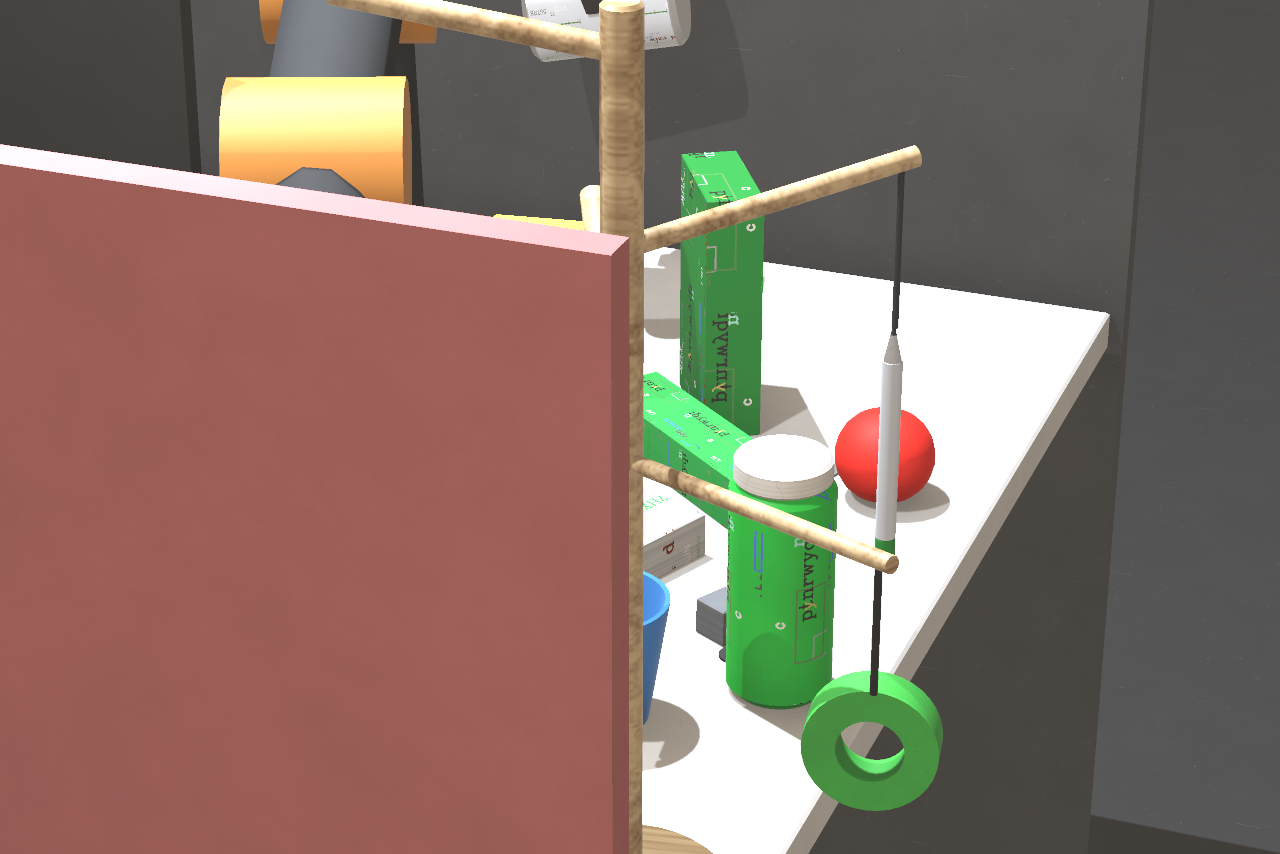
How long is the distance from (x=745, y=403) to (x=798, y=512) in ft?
1.23

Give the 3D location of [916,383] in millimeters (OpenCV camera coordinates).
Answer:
(194, -31, 2162)

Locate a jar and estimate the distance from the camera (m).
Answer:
[780, 575], 1.722 m

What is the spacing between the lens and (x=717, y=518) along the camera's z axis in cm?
197.1

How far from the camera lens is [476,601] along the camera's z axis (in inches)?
50.97

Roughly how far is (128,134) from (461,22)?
319mm

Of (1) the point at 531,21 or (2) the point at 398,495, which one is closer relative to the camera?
(2) the point at 398,495

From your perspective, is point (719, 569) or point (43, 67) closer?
point (43, 67)

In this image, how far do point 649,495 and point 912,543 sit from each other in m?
0.17

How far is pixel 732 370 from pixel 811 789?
44.2 cm

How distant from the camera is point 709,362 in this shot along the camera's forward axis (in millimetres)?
2057

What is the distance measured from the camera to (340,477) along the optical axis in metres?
1.29

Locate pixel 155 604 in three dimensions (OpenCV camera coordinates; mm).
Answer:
(-214, 78, 1358)

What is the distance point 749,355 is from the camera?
2.06 metres

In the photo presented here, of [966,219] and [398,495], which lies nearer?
[398,495]

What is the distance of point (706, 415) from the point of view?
6.656 feet

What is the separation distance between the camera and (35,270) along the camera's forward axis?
1.31 meters

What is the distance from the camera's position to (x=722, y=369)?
2.06 m
